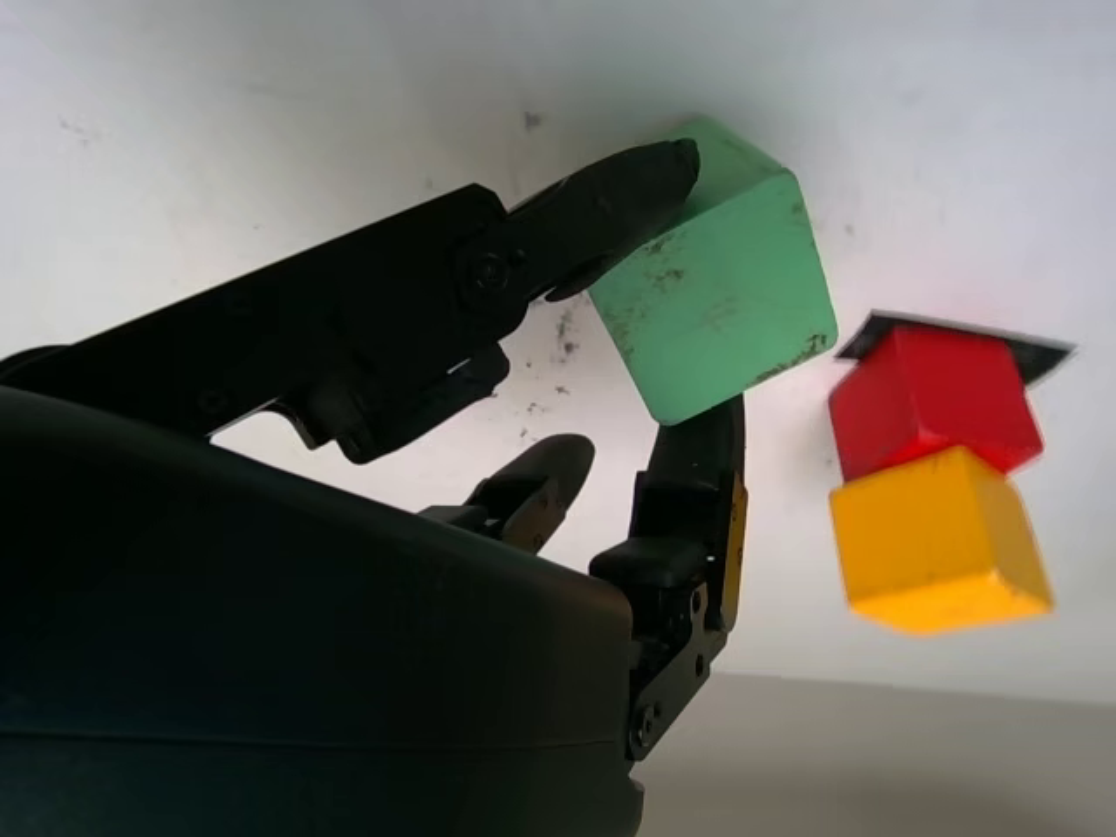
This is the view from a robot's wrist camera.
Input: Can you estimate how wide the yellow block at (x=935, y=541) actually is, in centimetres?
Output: 6.2 centimetres, roughly.
